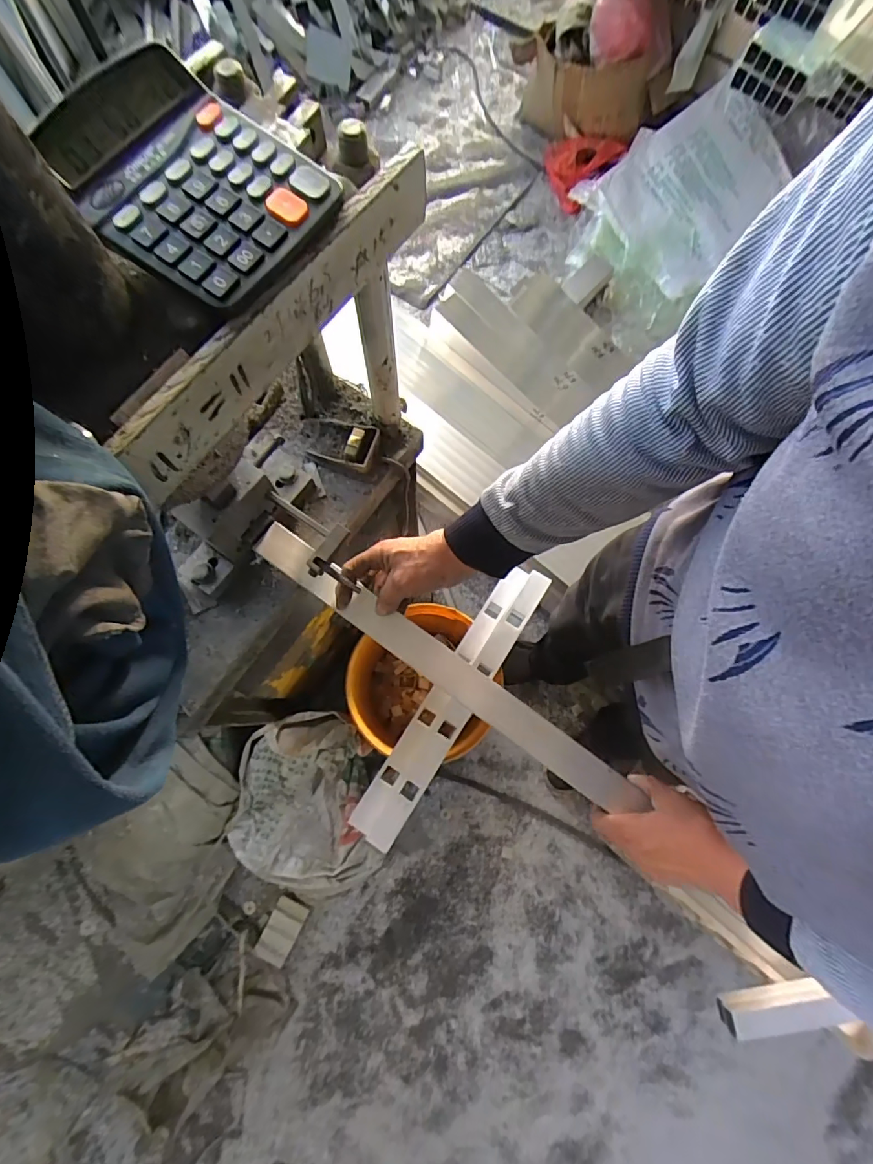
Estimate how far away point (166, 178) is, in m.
0.27
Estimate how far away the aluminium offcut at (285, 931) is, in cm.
110.6
